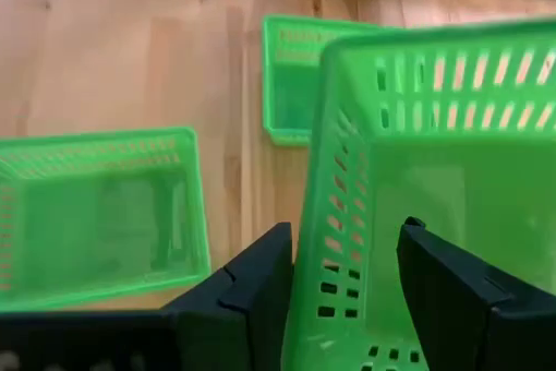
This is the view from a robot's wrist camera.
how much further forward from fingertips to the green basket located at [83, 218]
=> 15.5cm.
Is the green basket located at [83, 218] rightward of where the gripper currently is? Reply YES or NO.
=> NO.
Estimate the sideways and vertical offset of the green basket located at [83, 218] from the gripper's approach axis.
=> 19.5cm left / 7.5cm down.
